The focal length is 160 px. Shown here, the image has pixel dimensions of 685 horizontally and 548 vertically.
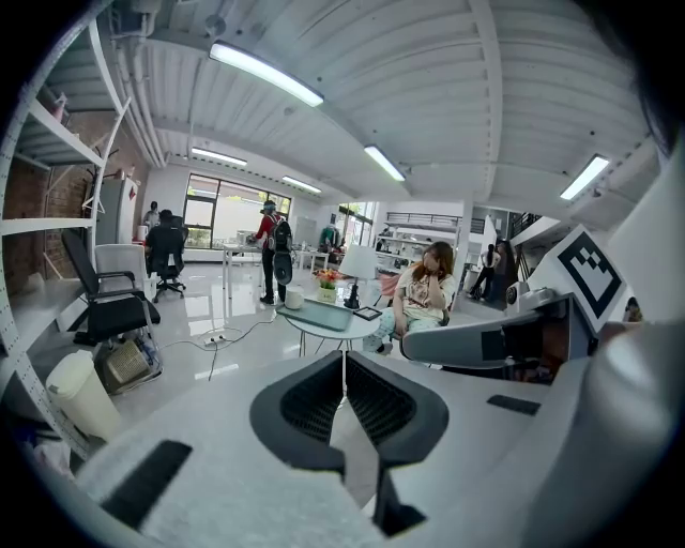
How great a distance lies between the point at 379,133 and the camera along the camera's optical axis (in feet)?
6.692

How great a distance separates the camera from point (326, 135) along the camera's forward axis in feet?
7.556

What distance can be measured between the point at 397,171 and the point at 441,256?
2.226m

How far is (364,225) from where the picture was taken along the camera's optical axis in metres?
5.749

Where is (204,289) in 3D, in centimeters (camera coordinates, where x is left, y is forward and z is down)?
(233.7, 226.0, 29.1)

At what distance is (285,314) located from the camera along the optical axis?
0.668 meters

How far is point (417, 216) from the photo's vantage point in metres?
5.849

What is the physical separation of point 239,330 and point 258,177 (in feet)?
15.932

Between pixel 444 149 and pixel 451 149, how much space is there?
106 millimetres

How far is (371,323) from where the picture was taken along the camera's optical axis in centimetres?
75.3

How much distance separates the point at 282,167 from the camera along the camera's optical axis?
3652mm

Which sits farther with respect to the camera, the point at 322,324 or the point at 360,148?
the point at 360,148

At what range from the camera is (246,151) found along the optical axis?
2515 millimetres

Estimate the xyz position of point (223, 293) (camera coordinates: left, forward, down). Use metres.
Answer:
(1.954, 2.292, 0.351)

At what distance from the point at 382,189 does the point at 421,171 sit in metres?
1.579

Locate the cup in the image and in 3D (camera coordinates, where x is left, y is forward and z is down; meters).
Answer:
[292, 298], at (0.234, 0.736, 0.121)

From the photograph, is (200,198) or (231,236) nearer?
(200,198)

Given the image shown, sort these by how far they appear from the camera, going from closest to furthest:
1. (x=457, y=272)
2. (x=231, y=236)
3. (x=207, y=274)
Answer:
1. (x=207, y=274)
2. (x=457, y=272)
3. (x=231, y=236)
